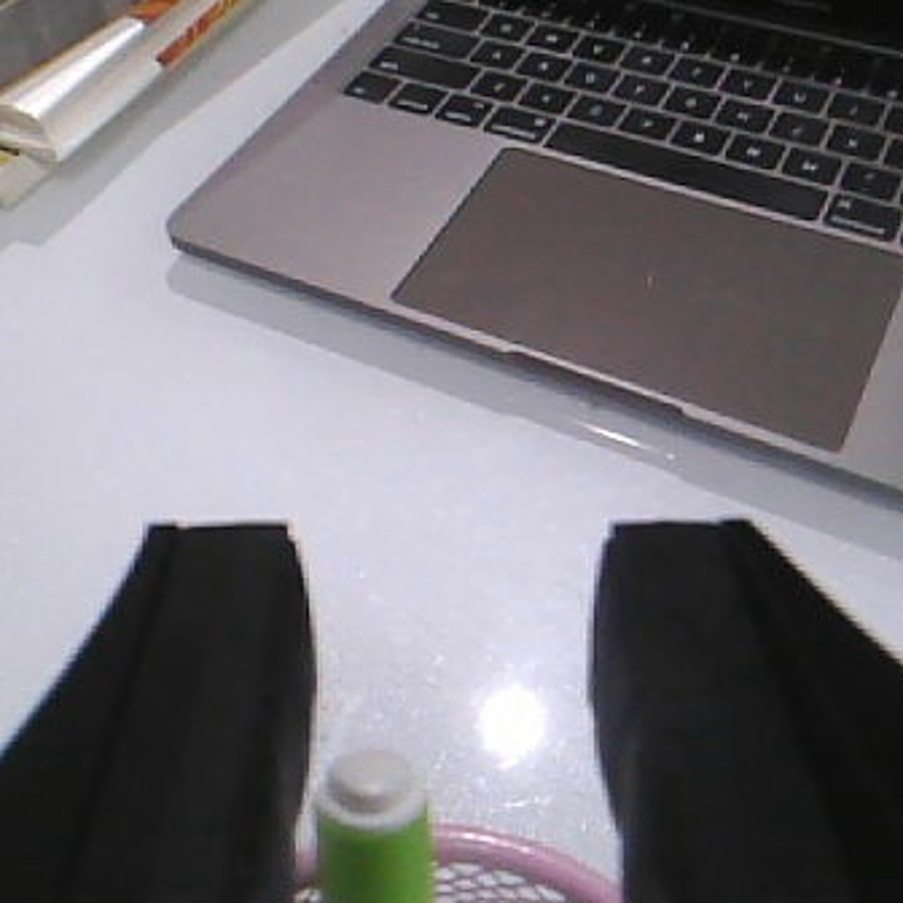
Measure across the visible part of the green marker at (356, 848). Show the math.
Actual size: about 1.5 cm
Edge pixels: (317, 850), (430, 845)
Size in the image = sqrt((430 - 317)^2 + (850 - 845)^2) = 113 px
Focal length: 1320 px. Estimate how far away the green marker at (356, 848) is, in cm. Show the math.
Distance = focal length * actual size / size in the image = 1320 * 1.5 / 113 = 17.5 cm
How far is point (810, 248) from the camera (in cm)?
41.0
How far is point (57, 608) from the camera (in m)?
0.336
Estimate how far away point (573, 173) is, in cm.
44.1
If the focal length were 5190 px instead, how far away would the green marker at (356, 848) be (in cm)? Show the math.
Distance = focal length * actual size / size in the image = 5190 * 1.5 / 113 = 68.9 cm
